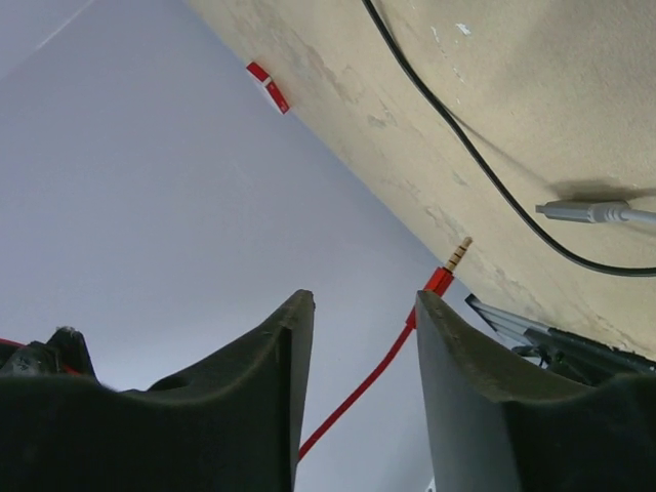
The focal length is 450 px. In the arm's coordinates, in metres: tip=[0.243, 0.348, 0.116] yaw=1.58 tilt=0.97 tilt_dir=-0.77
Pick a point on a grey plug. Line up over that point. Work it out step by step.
Grey plug: pixel (582, 212)
Where the gripper would land: (583, 83)
Offset right in the image ~ 0.040 m
Offset up in the image ~ -0.038 m
Image right, in the arm's axes = (cos(yaw), sin(yaw)) = (cos(1.58), sin(1.58)) = (-0.009, 1.000)
Image up, in the arm's axes = (-sin(yaw), cos(yaw)) = (-1.000, -0.009)
Move = offset right * image right + offset up * image up = 0.040 * (-0.009, 1.000) + (-0.038) * (-1.000, -0.009) = (0.038, 0.040) m
Goal = tip + move = (0.243, 0.348) + (0.038, 0.040) = (0.281, 0.388) m
Length of the move = sqrt(0.038**2 + 0.040**2) = 0.055 m
Lined up before moving (within 0.02 m)? 0.055 >= 0.02, so no
